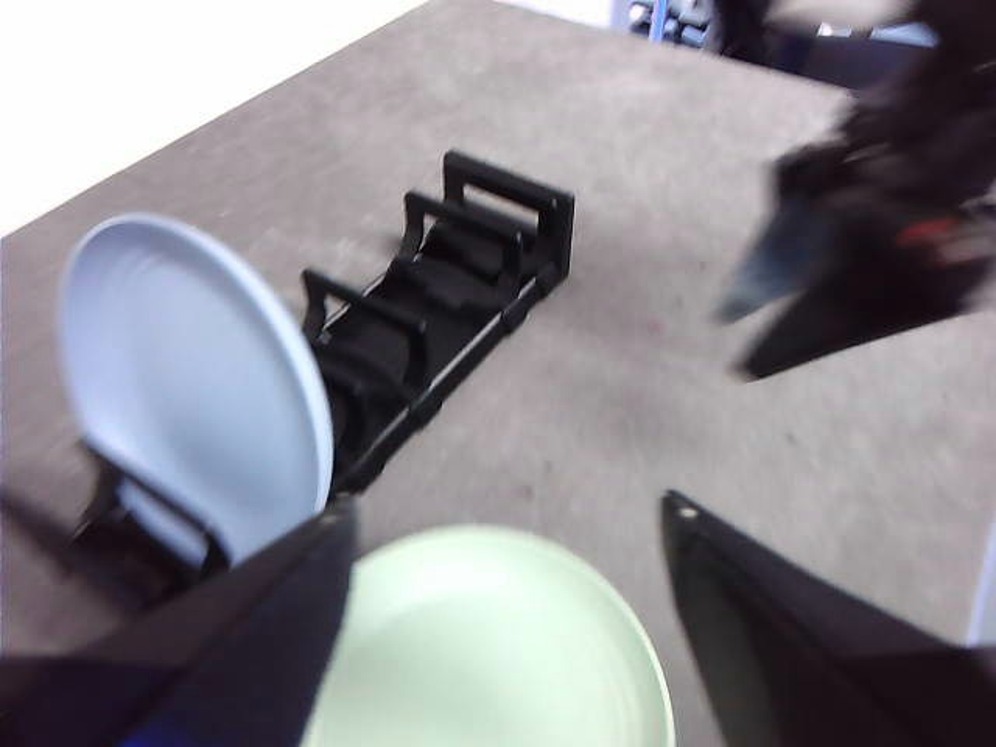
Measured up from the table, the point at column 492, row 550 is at two centimetres.
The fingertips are twenty-seven centimetres off the table.
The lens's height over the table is thirty-nine centimetres.
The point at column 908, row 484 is zero centimetres above the table.
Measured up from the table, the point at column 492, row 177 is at eight centimetres.
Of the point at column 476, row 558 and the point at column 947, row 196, the point at column 947, row 196 is higher.
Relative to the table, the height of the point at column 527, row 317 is zero centimetres.
